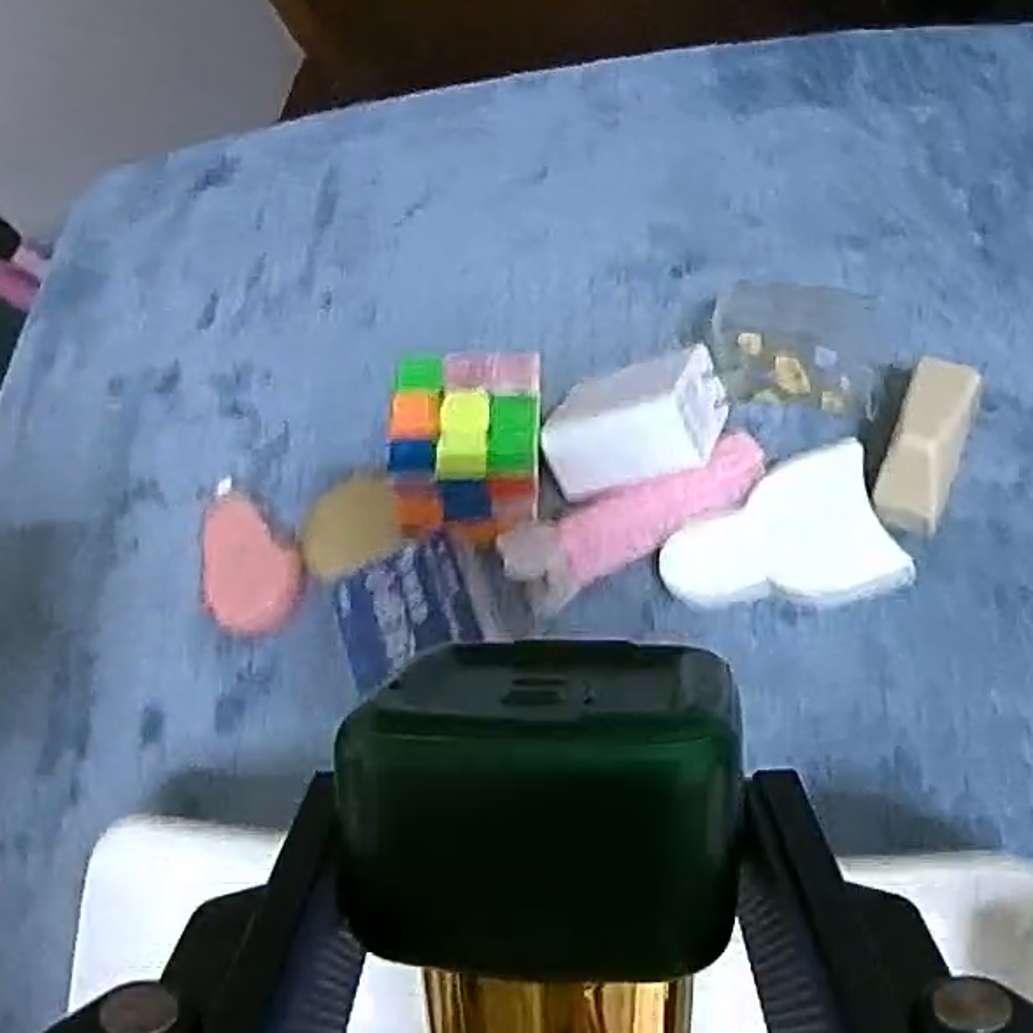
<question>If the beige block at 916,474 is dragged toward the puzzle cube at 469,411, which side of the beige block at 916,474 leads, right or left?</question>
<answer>left</answer>
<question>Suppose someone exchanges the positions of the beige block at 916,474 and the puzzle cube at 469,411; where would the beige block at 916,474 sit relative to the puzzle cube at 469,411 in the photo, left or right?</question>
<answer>left</answer>
